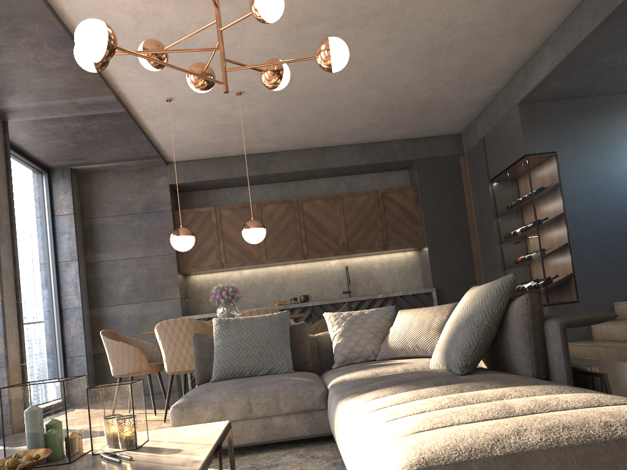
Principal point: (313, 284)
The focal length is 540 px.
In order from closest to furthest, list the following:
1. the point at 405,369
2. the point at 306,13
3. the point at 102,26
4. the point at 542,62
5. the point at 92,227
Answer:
1. the point at 102,26
2. the point at 405,369
3. the point at 306,13
4. the point at 542,62
5. the point at 92,227

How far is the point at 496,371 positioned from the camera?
92.2 inches

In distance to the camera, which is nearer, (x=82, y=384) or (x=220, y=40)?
(x=82, y=384)

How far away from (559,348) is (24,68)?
4.53 metres

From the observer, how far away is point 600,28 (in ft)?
14.3

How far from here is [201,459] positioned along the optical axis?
60.5 inches

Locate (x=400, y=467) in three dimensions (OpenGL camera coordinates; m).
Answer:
(0.19, -0.41, -1.20)

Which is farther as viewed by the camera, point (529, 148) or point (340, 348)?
point (529, 148)

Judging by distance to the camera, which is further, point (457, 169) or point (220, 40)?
point (457, 169)

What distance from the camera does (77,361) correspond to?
6.73 metres

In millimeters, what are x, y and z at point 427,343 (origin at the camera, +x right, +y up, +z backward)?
(685, -356, -3260)

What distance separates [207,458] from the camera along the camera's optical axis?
158 cm

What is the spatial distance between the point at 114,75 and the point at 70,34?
75 centimetres

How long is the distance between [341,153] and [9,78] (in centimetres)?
412

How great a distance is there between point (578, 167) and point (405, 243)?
243 centimetres

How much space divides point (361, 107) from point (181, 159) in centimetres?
258

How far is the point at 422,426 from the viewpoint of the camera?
143cm

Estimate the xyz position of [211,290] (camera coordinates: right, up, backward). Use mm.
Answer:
(-1450, -83, -7692)

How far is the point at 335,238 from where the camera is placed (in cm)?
748

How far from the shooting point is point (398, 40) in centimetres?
477

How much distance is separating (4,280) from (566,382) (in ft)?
16.0

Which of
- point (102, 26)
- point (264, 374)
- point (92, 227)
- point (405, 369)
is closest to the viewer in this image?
point (102, 26)

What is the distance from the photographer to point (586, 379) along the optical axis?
2.18m
